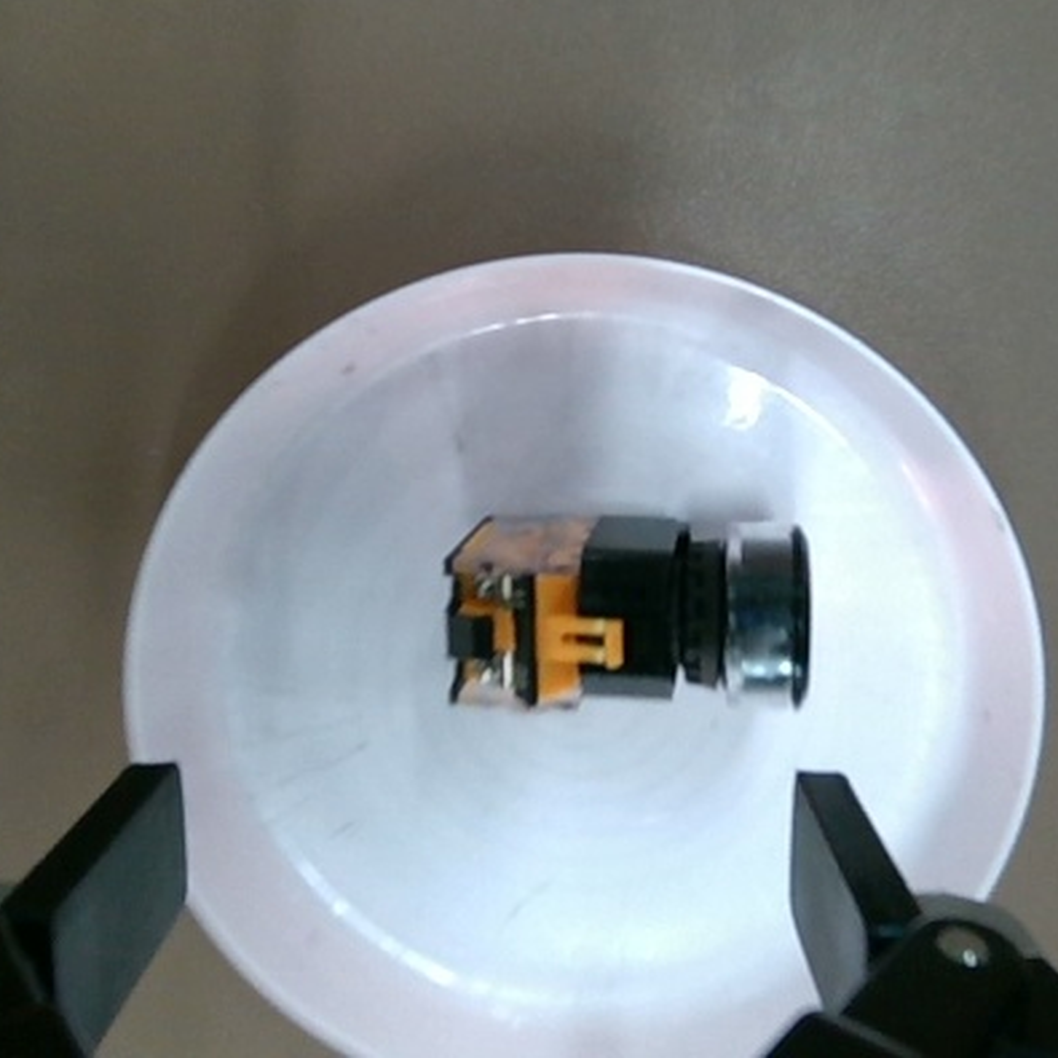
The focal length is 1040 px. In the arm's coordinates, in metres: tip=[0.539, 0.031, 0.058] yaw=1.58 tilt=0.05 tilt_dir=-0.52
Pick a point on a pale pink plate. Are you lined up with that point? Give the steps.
Pale pink plate: at (373, 445)
Going straight down, the gripper lands at: (510, 716)
Gap right in the image ≈ -0.030 m
Gap up in the image ≈ 0.045 m
Image right, in the arm's axes = (cos(yaw), sin(yaw)) = (cos(1.58), sin(1.58)) = (-0.009, 1.000)
Image up, in the arm's axes = (-sin(yaw), cos(yaw)) = (-1.000, -0.009)
Move = gap right × image right + gap up × image up = -0.030 × (-0.009, 1.000) + 0.045 × (-1.000, -0.009) = (-0.045, -0.030) m
Target = tip + move = (0.539, 0.031) + (-0.045, -0.030) = (0.494, 0.001) m
Distance to move = √((-0.045)² + (-0.030)²) = 0.054 m
Lined up (within 0.02 m)? 0.054 ≥ 0.02, so no
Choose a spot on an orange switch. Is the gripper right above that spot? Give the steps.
Orange switch: at (614, 614)
Going straight down, the gripper lands at: (510, 716)
Gap right in the image ≈ 0.019 m
Gap up in the image ≈ 0.020 m
Image right, in the arm's axes = (cos(yaw), sin(yaw)) = (cos(1.58), sin(1.58)) = (-0.009, 1.000)
Image up, in the arm's axes = (-sin(yaw), cos(yaw)) = (-1.000, -0.009)
Move = gap right × image right + gap up × image up = 0.019 × (-0.009, 1.000) + 0.020 × (-1.000, -0.009) = (-0.020, 0.019) m
Target = tip + move = (0.539, 0.031) + (-0.020, 0.019) = (0.519, 0.050) m
Distance to move = √((-0.020)² + 0.019²) = 0.028 m
Lined up (within 0.02 m)? 0.028 ≥ 0.02, so no
